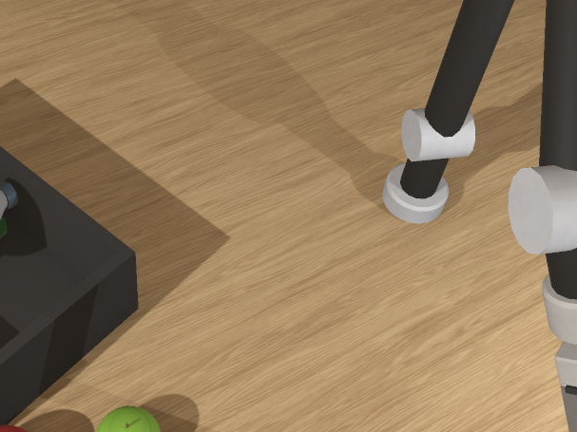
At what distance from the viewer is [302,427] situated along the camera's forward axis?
94.1 centimetres

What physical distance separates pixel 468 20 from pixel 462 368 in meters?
0.412

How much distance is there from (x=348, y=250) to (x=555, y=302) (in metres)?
0.464

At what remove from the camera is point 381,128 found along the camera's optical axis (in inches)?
48.80

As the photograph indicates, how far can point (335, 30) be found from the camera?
136.1 centimetres

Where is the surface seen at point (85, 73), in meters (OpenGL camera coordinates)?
(-0.300, 0.210, -1.236)

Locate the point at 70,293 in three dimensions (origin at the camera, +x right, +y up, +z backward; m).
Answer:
(-0.227, -0.081, -0.873)

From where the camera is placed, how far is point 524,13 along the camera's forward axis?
4.747 feet

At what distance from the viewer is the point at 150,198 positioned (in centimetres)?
111.1

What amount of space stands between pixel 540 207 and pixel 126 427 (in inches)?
18.87

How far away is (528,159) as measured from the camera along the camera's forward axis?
123.6 centimetres

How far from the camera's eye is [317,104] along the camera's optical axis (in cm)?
125.4

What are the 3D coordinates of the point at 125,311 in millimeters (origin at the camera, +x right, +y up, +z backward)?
(-192, -113, -985)

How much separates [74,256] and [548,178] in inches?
23.78

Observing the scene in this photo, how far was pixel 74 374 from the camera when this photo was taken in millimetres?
948

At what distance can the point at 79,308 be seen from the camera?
2.895 feet
